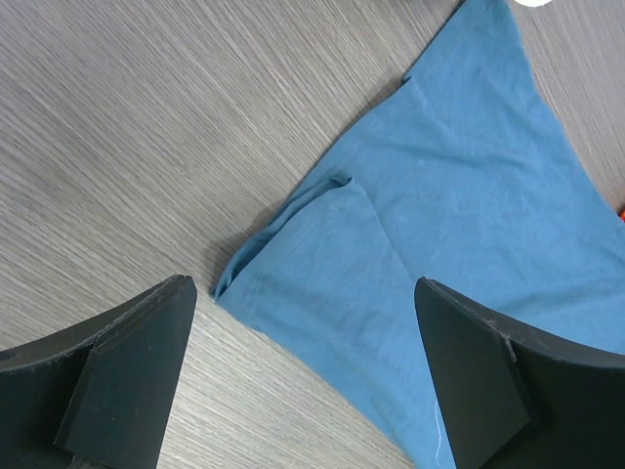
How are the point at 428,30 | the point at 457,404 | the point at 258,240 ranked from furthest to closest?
the point at 428,30
the point at 258,240
the point at 457,404

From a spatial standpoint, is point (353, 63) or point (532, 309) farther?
point (532, 309)

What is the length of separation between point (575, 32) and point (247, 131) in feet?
1.241

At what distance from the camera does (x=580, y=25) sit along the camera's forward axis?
1.306 feet

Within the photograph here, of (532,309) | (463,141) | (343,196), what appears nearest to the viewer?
(343,196)

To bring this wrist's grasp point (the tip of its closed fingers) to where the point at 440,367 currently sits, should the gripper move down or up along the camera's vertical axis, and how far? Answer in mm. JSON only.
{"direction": "down", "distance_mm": 23}

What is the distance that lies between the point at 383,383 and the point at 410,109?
0.716 ft

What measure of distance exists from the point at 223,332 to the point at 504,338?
0.671 feet

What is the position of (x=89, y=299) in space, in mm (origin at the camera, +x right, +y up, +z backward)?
(-128, -36, -217)

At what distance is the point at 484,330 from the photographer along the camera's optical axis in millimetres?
91

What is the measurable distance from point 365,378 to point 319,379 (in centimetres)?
3.6

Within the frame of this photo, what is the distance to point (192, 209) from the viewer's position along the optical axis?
0.237 m

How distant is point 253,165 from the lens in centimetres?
25.2

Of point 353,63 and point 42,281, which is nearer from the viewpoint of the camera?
point 42,281

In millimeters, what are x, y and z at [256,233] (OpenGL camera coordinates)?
(-38, 2, -258)

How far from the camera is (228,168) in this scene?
24.4cm

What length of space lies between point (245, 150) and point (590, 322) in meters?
0.484

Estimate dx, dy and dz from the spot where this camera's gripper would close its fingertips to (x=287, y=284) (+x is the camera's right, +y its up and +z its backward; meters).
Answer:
(-0.014, -0.014, -0.109)

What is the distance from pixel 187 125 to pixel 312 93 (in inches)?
3.54

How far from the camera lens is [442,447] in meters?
0.354

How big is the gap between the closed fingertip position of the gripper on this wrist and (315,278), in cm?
12.3

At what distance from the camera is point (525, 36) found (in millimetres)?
362

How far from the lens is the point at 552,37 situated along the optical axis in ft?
1.244

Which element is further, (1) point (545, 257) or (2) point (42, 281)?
(1) point (545, 257)

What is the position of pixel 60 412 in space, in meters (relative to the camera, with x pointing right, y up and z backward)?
(-0.046, -0.032, -0.069)

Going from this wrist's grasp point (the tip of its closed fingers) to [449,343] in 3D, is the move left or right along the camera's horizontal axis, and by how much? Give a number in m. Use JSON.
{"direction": "right", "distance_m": 0.044}

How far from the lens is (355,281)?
11.34 inches
